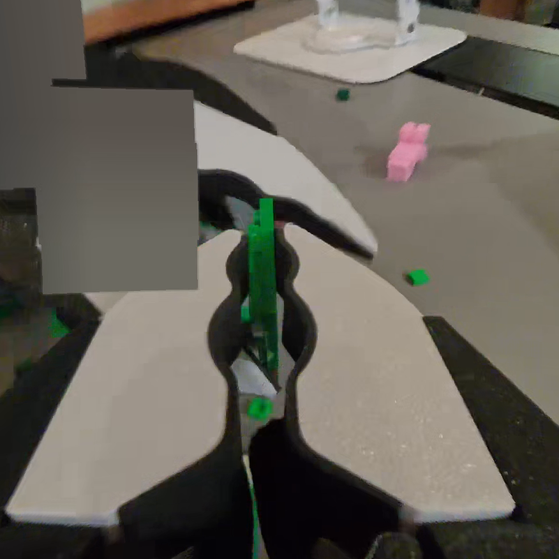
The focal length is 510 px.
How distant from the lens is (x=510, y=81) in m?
0.443

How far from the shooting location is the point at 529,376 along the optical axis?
8.44 inches

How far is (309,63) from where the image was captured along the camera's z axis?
0.526 m

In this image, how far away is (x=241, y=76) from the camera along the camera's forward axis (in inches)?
21.15

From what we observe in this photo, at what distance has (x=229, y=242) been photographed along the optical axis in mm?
118

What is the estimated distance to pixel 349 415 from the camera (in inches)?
3.03

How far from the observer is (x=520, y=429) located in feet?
0.246

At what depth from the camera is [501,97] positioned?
0.434 metres
